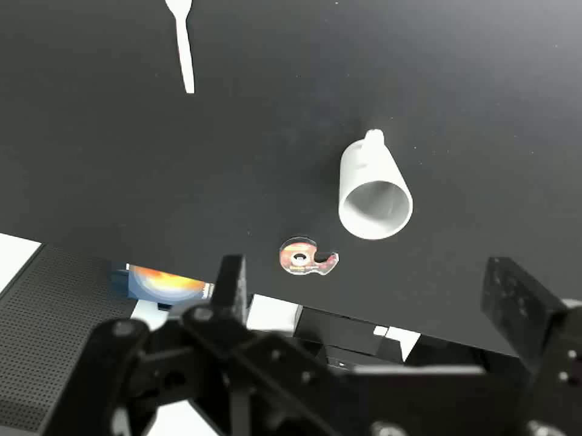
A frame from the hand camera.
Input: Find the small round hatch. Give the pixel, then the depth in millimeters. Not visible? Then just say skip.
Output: skip
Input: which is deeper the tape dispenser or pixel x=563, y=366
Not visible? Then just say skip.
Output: tape dispenser
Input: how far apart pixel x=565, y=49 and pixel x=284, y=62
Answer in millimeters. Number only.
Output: 336
